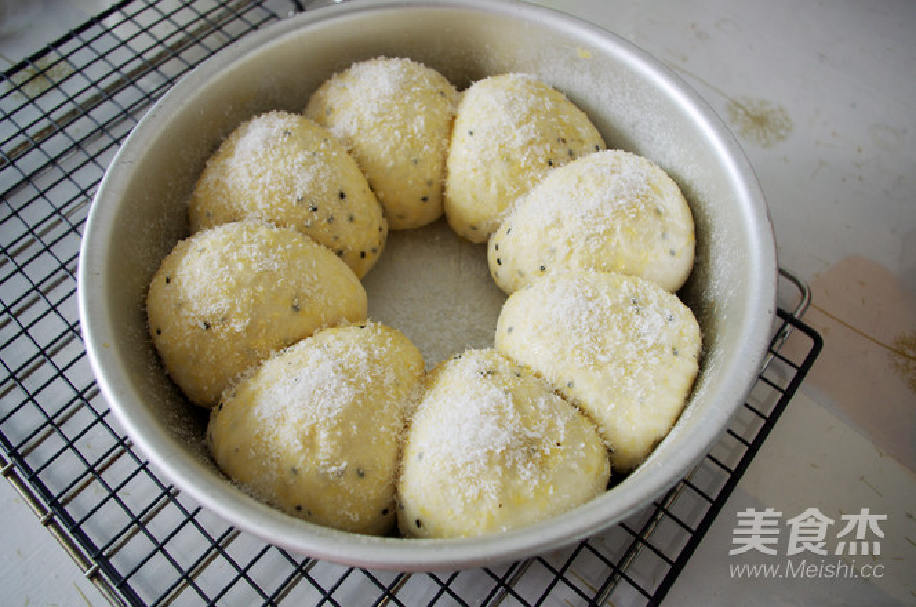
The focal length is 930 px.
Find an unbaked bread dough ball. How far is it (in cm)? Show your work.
Location: (243, 302)
Edge pixels: (152, 335), (345, 264)
Apparent size = √((345 − 152)² + (335 − 264)²) = 206 px
True size ≈ 6.6 cm
Depth = focal length × true size ÷ apparent size = 930 × 6.6 ÷ 206 = 29.8 cm
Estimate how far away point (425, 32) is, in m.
0.365
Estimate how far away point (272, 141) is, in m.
0.325
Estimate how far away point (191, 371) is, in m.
0.299
